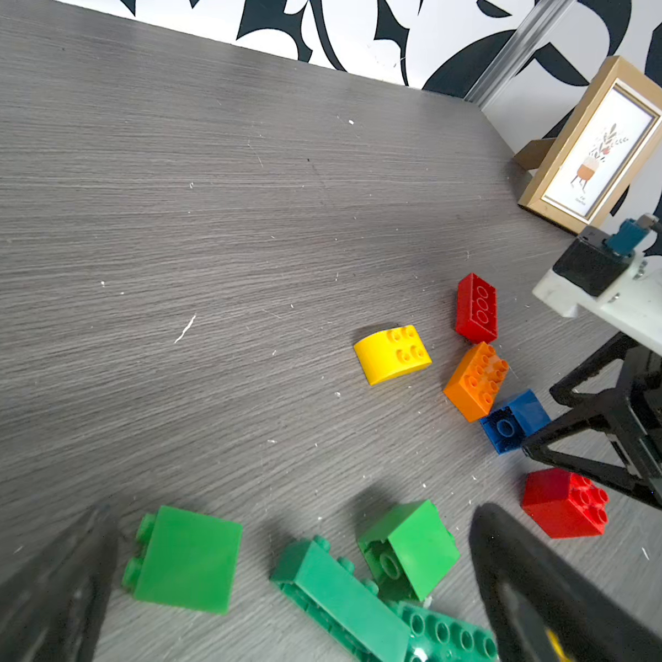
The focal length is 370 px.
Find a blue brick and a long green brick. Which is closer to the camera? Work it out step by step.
Blue brick: pixel (518, 417), depth ≈ 28.0 cm
Long green brick: pixel (316, 580), depth ≈ 17.2 cm
Compare the depths: 17.2 < 28.0
Closer: long green brick
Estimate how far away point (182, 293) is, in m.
0.252
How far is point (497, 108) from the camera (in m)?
0.773
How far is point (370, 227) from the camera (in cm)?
38.2
